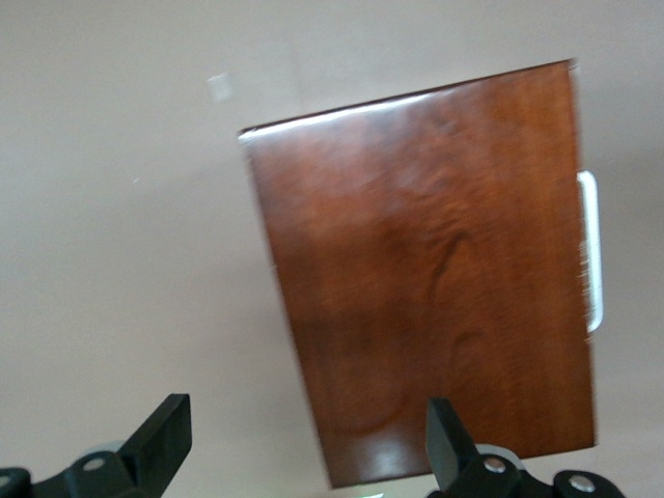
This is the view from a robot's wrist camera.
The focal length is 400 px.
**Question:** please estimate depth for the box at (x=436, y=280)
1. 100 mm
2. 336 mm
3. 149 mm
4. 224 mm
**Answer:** 2

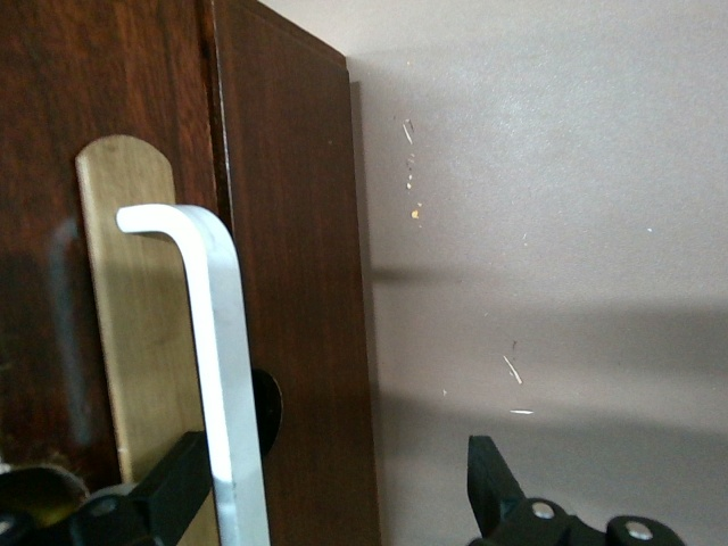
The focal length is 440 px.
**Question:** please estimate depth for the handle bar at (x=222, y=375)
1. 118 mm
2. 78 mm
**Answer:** 1

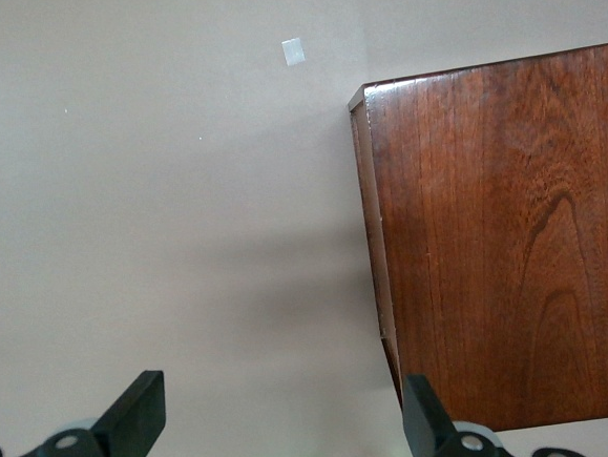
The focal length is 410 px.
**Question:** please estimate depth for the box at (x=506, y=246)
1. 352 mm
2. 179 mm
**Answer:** 1

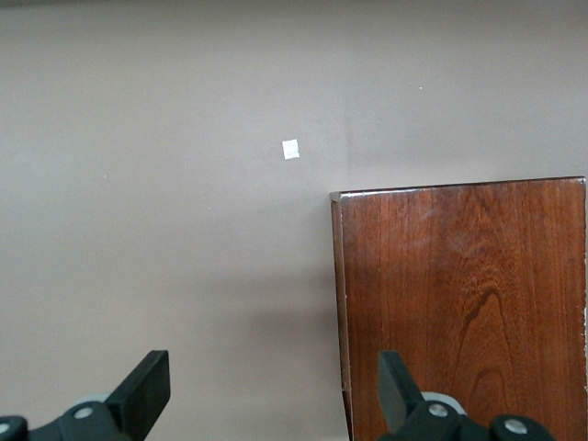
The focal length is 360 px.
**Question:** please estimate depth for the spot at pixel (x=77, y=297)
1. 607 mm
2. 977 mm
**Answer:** 1

